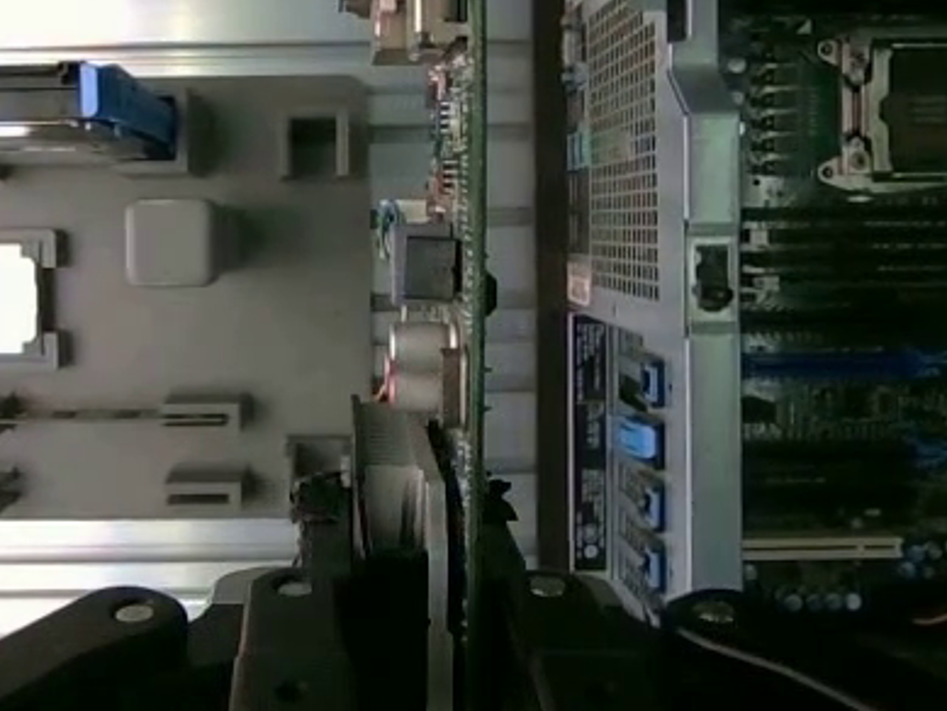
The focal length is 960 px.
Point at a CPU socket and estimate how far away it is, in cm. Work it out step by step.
Pixel: (931, 105)
Endpoints: (926, 31), (930, 189)
Apparent span = sqrt((930 - 926)^2 + (189 - 31)^2) = 158 px
Physical span ≈ 7.2 cm
Depth = focal length * physical span / apparent span = 960 * 7.2 / 158 = 43.7 cm
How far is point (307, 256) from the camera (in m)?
0.451
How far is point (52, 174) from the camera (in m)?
0.449
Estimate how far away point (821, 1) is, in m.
0.432
